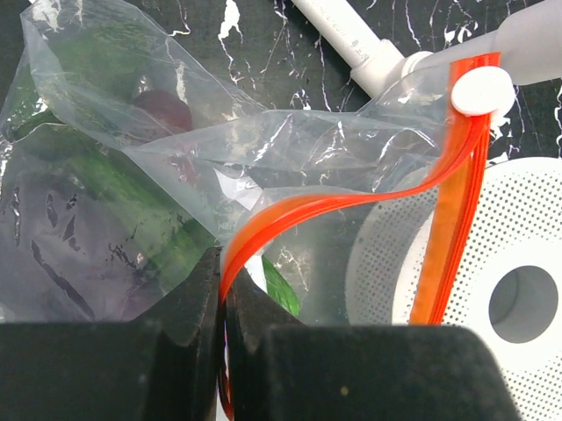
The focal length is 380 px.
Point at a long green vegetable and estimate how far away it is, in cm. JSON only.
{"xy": [135, 211], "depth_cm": 25.1}
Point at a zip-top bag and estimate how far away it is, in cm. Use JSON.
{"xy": [73, 220], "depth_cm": 25.3}
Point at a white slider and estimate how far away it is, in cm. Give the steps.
Position in the image: (482, 90)
Edges: (459, 79), (511, 106)
Size in the image = √((511 − 459)² + (106 − 79)²) = 59 px
Physical size ≈ 1.8 cm
Depth = focal length × physical size ÷ size in the image = 380 × 1.8 ÷ 59 = 11.6 cm
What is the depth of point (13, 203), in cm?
25.2
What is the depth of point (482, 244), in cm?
24.1
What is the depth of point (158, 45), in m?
0.25
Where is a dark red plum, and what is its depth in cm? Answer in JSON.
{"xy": [163, 109], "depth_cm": 25.1}
